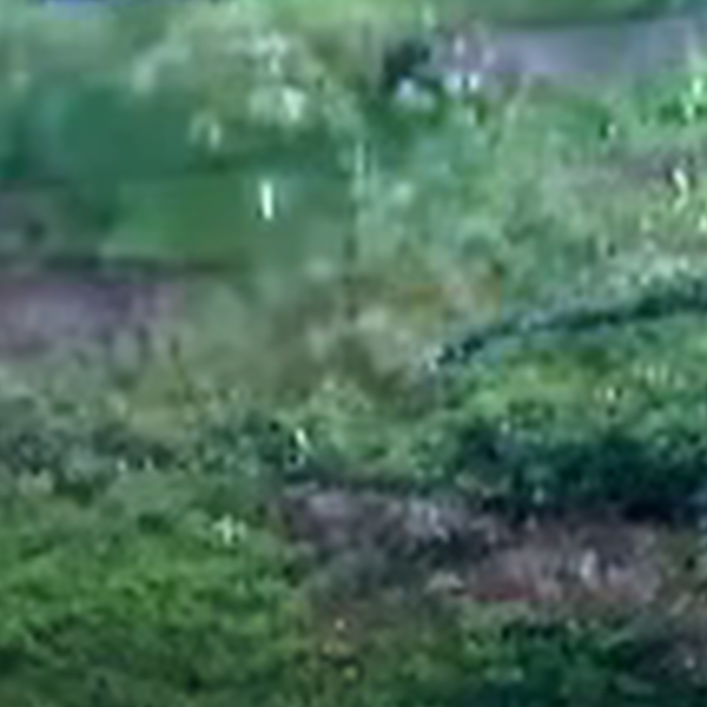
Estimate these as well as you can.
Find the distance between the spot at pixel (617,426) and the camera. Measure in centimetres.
38.9 centimetres, roughly.
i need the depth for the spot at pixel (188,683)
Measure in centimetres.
Looks like 41.8 centimetres.
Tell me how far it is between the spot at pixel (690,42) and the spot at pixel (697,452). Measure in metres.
It comes to 0.097 metres.
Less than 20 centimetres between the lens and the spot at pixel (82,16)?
no
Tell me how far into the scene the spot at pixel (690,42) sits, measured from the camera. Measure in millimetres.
364 millimetres from the camera.
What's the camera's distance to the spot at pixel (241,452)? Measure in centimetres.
Its depth is about 39.7 centimetres.
